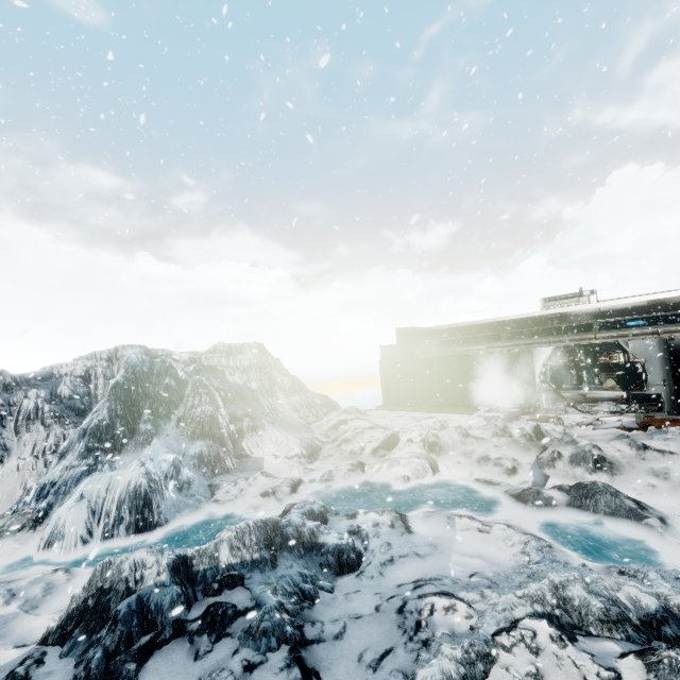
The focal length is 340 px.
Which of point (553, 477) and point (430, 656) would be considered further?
point (553, 477)

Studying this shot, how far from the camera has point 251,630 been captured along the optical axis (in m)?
4.65

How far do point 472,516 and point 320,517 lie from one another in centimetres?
366

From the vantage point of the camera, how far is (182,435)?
1403cm

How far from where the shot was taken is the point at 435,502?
9930 millimetres

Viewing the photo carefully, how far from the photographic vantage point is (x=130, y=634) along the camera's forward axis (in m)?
4.73

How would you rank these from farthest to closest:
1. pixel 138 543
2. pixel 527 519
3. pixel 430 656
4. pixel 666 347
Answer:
1. pixel 666 347
2. pixel 138 543
3. pixel 527 519
4. pixel 430 656

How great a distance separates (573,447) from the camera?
1047cm

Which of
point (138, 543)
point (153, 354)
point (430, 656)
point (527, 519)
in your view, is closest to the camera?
point (430, 656)

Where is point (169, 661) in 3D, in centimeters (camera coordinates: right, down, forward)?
(-226, 427, 452)

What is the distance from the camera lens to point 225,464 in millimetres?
13305

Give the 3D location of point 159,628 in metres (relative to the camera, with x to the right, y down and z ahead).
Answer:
(-2.57, 4.11, 4.84)

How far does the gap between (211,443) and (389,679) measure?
1136 centimetres

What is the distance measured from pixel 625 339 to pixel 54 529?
19338 mm

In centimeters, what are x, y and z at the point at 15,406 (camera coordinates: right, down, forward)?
(-1369, 280, 1434)

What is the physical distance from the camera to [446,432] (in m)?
13.1

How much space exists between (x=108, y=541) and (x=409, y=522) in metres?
7.68

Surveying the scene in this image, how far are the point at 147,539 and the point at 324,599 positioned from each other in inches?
227

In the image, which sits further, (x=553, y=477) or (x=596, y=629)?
(x=553, y=477)

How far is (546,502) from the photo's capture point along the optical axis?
8.48 metres

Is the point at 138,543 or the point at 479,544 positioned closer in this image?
the point at 479,544

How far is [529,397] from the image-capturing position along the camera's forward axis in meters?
14.8

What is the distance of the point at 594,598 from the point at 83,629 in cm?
750
